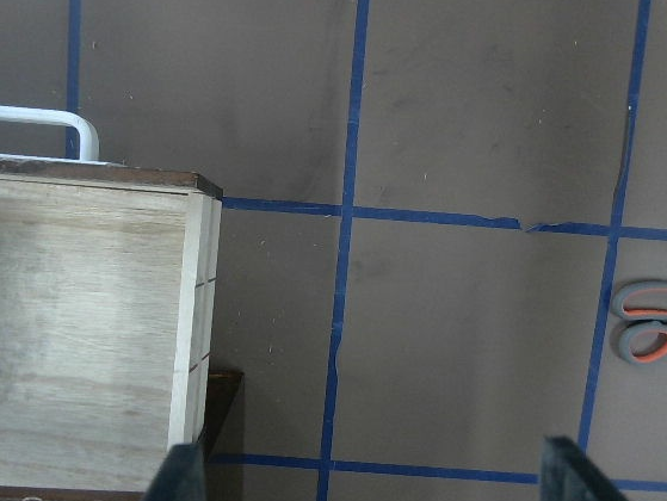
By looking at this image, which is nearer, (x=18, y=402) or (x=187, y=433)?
(x=187, y=433)

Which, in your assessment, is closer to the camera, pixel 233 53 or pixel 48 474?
pixel 48 474

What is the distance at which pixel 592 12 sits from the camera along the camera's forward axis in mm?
472

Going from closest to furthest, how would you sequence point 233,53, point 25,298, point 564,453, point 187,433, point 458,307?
1. point 564,453
2. point 187,433
3. point 25,298
4. point 233,53
5. point 458,307

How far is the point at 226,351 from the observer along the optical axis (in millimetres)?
505

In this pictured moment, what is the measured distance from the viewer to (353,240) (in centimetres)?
49.4

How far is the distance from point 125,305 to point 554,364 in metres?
0.375

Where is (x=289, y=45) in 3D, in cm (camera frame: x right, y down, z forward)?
(-3.8, -17.4, 47.2)

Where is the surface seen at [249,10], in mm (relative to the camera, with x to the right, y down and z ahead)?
(-71, -203, 468)

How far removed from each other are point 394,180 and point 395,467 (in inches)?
10.51

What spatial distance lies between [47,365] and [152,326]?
3.06 inches

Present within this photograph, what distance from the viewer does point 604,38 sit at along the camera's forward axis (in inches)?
18.69

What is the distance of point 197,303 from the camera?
1.114 feet

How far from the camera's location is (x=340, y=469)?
0.520 meters

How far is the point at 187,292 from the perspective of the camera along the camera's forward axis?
331 mm

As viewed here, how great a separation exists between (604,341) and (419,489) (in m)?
0.220

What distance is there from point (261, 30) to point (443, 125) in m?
0.175

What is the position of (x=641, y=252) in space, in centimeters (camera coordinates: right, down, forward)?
(27.5, 0.2, 49.9)

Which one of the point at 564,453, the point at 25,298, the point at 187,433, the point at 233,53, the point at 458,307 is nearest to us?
the point at 564,453

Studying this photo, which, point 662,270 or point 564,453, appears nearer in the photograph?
point 564,453

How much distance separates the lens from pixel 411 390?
512 millimetres

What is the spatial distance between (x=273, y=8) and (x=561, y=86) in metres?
0.254

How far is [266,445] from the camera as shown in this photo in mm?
516
